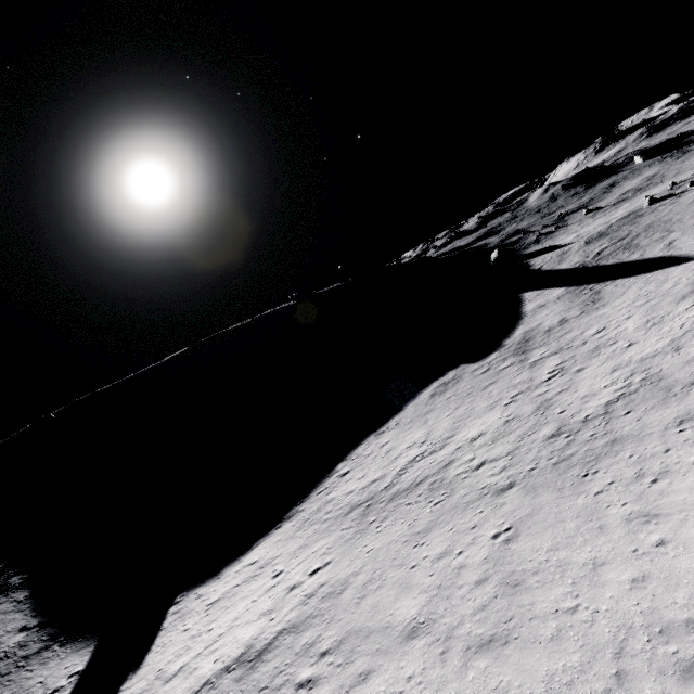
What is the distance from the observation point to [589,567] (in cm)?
938

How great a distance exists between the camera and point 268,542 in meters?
23.9

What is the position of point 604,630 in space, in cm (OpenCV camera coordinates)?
(582, 641, 785)

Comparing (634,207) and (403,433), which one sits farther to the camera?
(634,207)

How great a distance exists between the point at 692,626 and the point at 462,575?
581 cm

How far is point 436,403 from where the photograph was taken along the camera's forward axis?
2886cm

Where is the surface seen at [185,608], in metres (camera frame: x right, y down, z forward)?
(-10.01, 16.27, 21.56)

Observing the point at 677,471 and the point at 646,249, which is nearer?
the point at 677,471

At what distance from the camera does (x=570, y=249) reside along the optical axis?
49.1m

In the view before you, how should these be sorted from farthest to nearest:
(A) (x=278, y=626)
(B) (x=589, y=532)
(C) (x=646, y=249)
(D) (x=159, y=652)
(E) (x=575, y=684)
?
(C) (x=646, y=249) → (D) (x=159, y=652) → (A) (x=278, y=626) → (B) (x=589, y=532) → (E) (x=575, y=684)

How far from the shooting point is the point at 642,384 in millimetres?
16172

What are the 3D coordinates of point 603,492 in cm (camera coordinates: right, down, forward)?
(848, 482, 1148)

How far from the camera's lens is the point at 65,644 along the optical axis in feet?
77.0

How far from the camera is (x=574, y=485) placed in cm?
1248

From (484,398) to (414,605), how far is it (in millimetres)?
15965

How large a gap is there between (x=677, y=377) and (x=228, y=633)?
23824 millimetres

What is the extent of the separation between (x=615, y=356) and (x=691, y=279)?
35.7 feet

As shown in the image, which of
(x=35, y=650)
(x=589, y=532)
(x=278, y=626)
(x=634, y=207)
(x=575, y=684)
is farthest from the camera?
(x=634, y=207)

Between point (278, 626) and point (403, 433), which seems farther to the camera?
point (403, 433)

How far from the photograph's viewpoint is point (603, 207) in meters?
73.3

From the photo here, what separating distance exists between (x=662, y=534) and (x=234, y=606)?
19.7m

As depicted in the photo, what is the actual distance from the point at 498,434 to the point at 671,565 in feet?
35.3

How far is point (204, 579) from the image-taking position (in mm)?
23891
